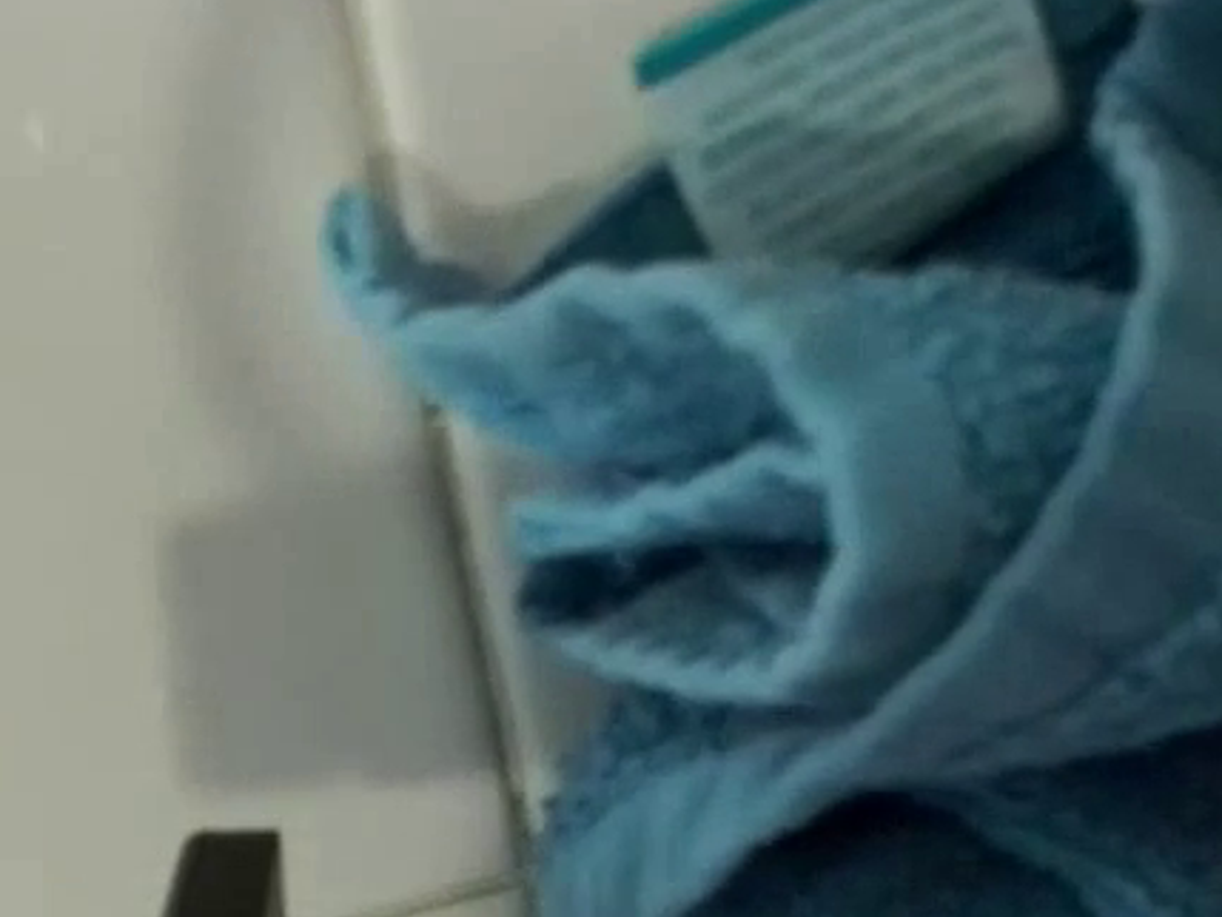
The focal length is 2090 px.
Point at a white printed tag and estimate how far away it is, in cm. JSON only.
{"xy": [870, 78], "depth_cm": 17.5}
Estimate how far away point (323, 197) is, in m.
0.180
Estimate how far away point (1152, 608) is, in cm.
13.7
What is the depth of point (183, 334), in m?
0.183
